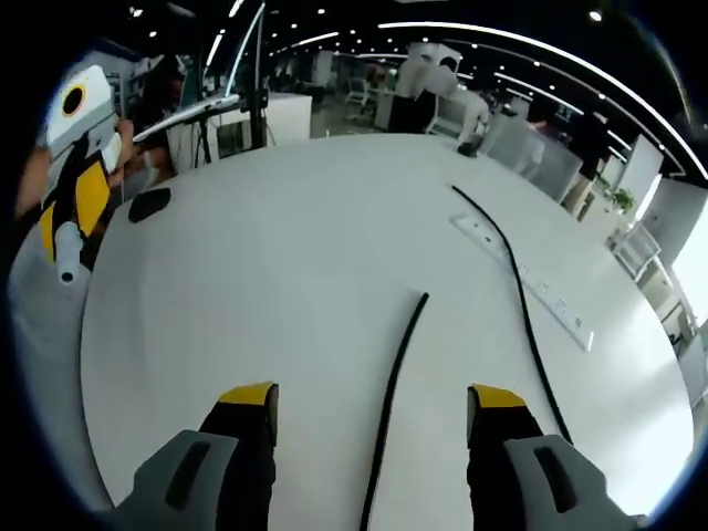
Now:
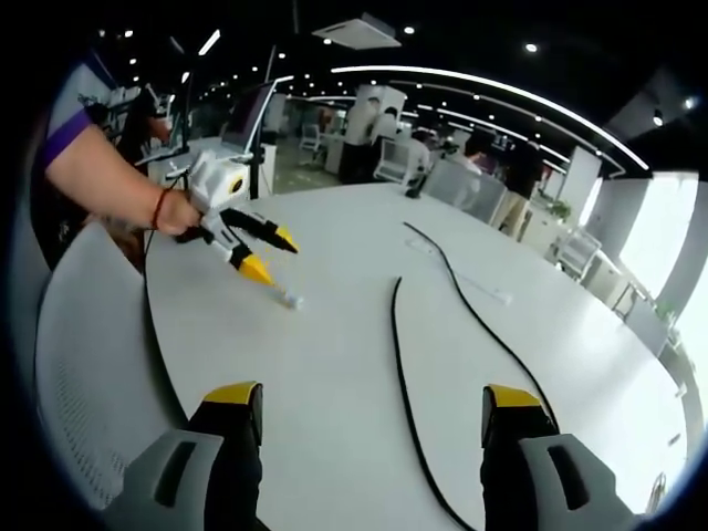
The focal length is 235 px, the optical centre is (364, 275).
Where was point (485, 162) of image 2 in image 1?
[547, 131]
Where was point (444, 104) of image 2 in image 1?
[501, 68]
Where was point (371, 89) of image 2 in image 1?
[423, 46]
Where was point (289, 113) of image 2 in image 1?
[337, 69]
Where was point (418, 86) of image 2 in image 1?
[474, 46]
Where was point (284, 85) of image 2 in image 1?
[330, 42]
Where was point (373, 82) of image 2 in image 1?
[425, 39]
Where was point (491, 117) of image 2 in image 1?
[552, 88]
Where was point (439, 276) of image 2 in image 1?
[500, 287]
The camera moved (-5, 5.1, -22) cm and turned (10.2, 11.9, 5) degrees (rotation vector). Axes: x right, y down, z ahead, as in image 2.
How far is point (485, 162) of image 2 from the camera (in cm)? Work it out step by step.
Match in image 1: (547, 131)
Lens distortion: too large to triangulate
Estimated depth ≈ 261.1 cm
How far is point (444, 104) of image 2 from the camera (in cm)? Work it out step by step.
Match in image 1: (501, 68)
Lens distortion: too large to triangulate
Estimated depth ≈ 418.5 cm
